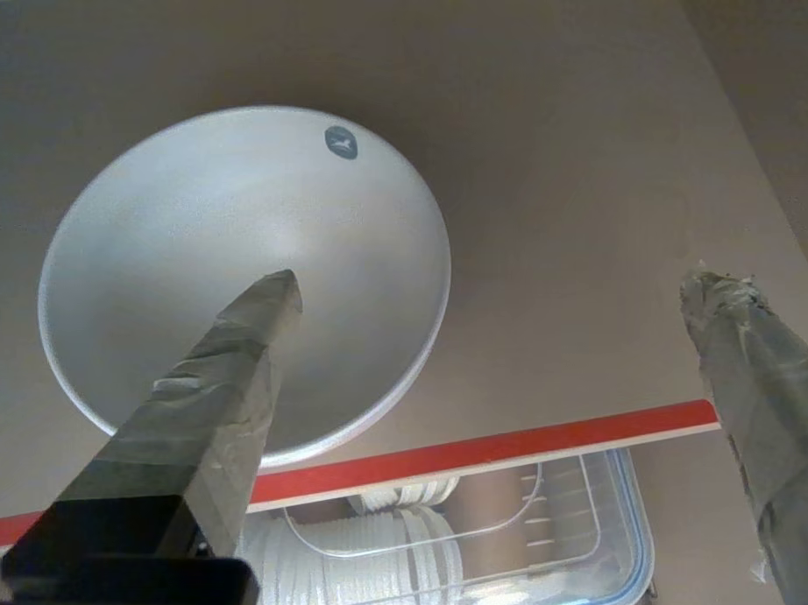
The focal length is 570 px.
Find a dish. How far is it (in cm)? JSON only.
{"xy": [238, 220], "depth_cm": 22.1}
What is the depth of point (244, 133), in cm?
20.2
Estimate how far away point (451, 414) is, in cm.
21.3
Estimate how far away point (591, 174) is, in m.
0.265
